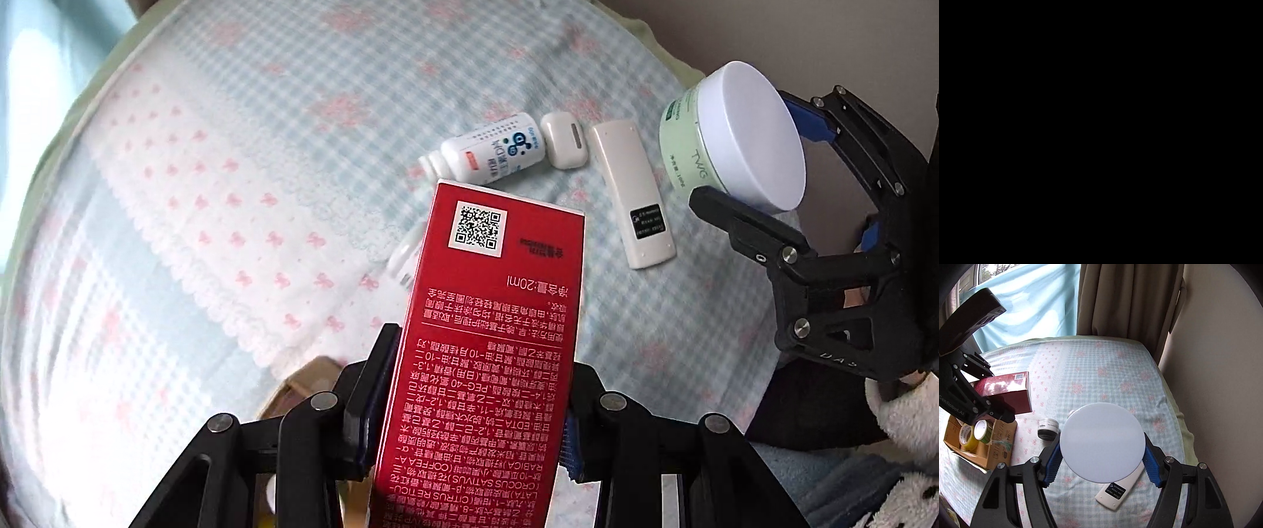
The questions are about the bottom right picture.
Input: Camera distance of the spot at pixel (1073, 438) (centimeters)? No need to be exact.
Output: 9 centimeters or so.
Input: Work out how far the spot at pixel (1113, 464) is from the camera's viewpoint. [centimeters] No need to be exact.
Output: I'd estimate 8 centimeters.
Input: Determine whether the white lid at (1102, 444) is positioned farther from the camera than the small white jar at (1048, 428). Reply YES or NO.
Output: NO
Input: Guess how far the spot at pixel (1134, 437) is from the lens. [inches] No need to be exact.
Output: The camera is 4 inches from the spot at pixel (1134, 437).
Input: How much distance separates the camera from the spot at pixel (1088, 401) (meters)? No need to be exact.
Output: Roughly 0.37 meters from the viewpoint.
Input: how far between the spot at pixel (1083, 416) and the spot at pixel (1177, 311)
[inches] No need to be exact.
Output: Just about 30 inches.
